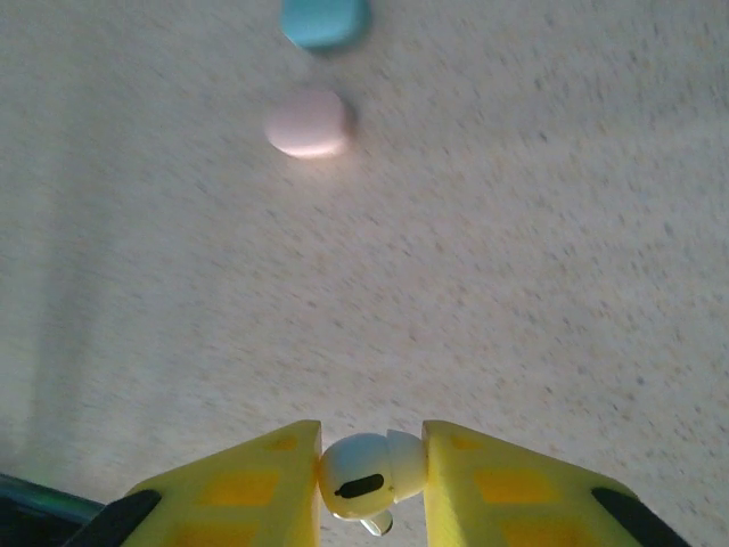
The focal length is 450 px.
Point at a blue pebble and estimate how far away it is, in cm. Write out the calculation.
Pixel: (314, 23)
Endpoints: (281, 25), (368, 25)
Apparent span = 368 − 281 = 87 px
Actual span ≈ 5.8 cm
Distance from the camera = focal length × actual span / apparent span = 450 × 5.8 / 87 = 30.0 cm
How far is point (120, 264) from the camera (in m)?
0.394
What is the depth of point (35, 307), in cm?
44.2
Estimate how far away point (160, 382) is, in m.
0.373
